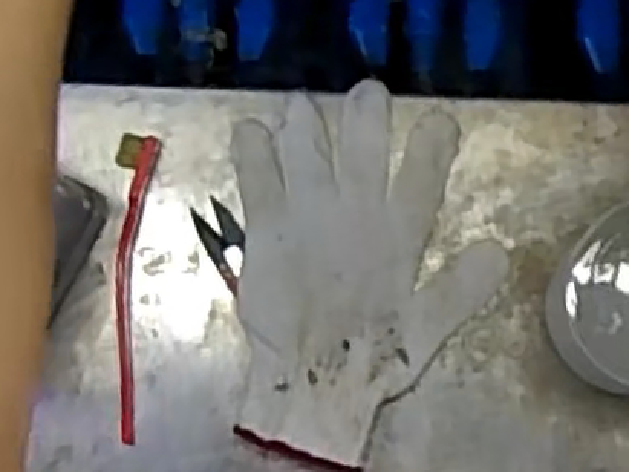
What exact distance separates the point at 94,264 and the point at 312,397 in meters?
0.144

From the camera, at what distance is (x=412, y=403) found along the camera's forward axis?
1.917 feet

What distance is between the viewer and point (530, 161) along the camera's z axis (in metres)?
0.592

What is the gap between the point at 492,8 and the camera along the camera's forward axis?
0.644 m

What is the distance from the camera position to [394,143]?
1.960 feet

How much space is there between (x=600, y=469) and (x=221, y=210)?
0.828 ft

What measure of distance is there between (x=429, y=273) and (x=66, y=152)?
21.6 cm

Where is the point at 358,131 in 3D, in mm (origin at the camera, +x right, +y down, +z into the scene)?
(25, -59, 596)

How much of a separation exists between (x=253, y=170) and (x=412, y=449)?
17.6 cm

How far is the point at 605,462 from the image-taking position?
0.565m

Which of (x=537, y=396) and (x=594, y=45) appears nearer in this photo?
(x=537, y=396)

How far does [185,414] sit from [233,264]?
8.6cm

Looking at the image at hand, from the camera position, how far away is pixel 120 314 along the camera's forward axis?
1.951ft

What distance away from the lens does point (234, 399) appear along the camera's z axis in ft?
1.936

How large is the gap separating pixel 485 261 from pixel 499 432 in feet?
0.307

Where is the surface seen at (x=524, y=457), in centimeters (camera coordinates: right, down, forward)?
(11.3, 11.9, 56.7)

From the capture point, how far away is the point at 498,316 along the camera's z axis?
0.581 meters

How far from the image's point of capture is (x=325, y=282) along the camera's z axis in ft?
1.892

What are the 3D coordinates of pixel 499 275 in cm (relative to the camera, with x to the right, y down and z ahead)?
(10.3, 2.2, 58.4)
